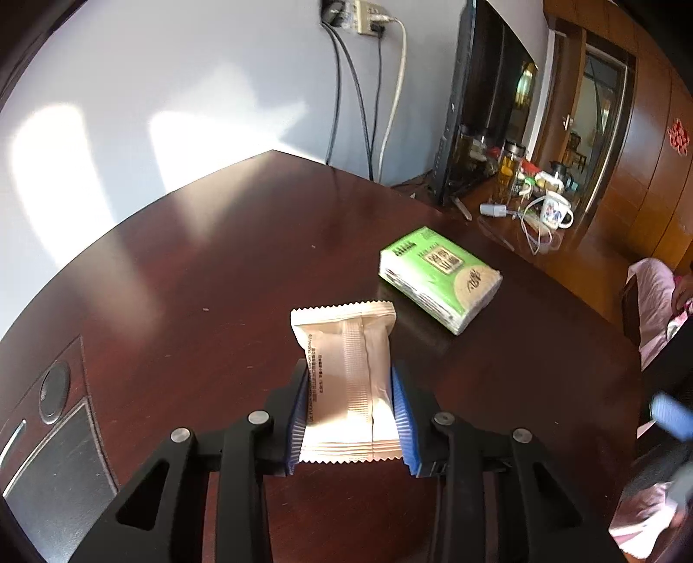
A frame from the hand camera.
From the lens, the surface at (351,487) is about 102 mm away.
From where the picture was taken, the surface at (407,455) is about 71 mm away.
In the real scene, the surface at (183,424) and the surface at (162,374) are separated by 39 mm, point to point.
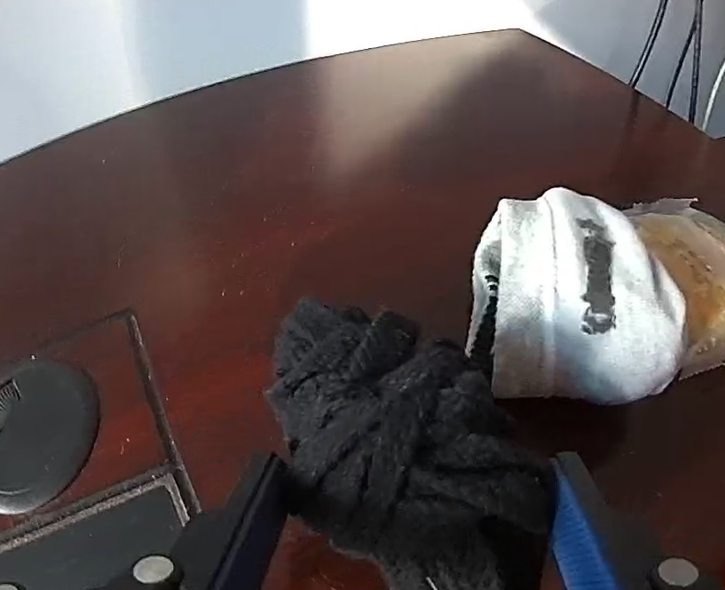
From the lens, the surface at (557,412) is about 163 mm away.
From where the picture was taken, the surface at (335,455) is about 111 mm away.
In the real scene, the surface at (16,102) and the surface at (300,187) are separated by 208 mm, point to point.
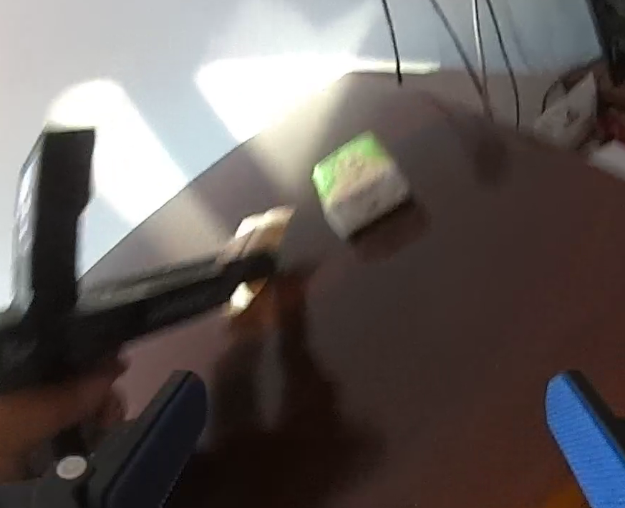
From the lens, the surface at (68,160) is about 171 mm away.
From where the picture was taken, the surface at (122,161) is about 600 mm away.
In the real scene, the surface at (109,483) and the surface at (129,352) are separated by 305 mm, point to point.
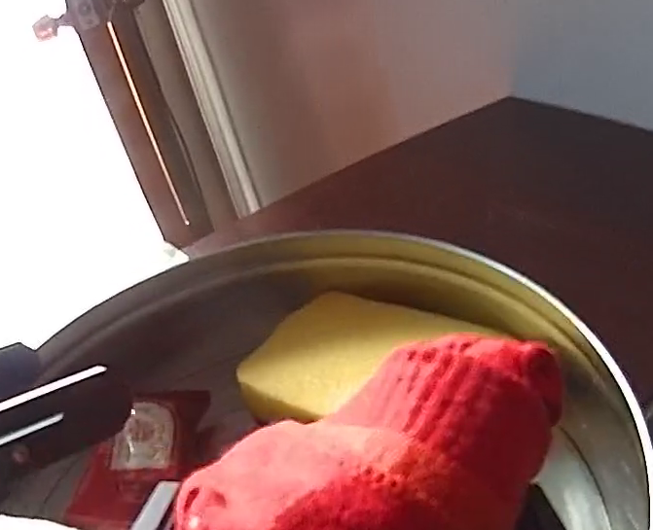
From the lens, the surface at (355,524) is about 87 mm away.
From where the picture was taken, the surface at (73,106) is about 861 mm away.
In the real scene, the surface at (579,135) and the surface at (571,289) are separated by 245 mm, point to point.
